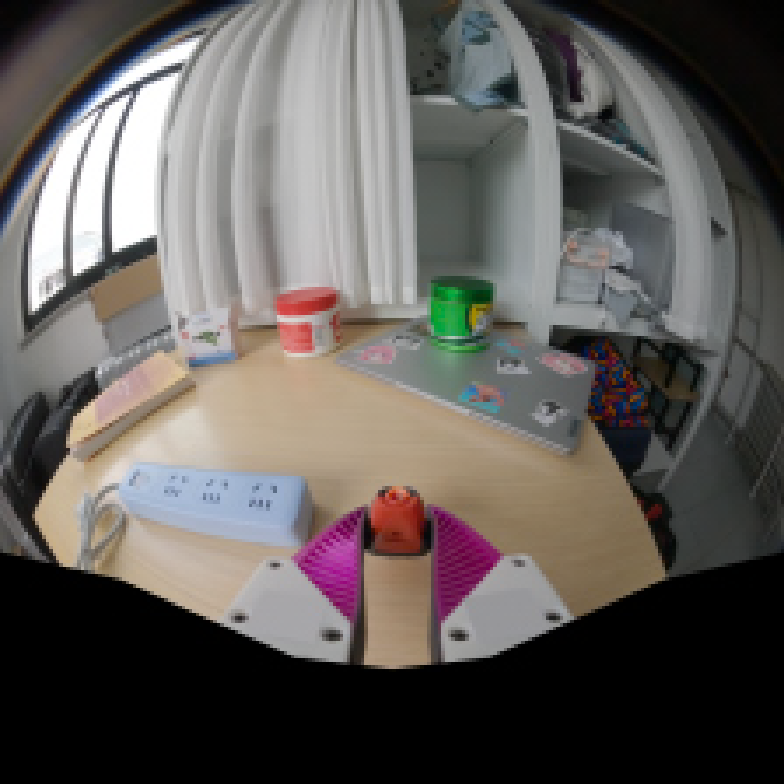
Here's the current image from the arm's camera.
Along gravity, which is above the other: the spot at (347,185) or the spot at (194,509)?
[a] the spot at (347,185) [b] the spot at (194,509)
a

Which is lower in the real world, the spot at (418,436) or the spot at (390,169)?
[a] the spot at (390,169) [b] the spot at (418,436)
b

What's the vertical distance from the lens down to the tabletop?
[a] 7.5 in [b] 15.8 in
a

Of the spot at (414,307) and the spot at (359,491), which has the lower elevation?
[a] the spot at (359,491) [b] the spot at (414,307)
a

